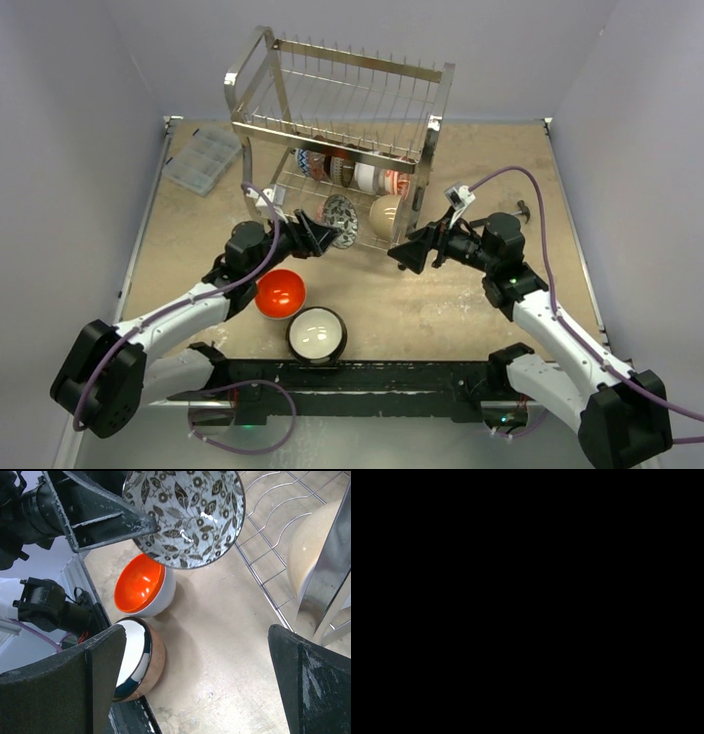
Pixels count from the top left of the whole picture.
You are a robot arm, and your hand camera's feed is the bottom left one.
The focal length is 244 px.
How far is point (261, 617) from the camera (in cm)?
33.8
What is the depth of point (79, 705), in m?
0.09
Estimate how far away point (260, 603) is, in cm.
34.8
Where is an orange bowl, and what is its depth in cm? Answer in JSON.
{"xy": [139, 585], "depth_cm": 43.7}
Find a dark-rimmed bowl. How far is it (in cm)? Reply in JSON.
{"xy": [133, 658], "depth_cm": 33.6}
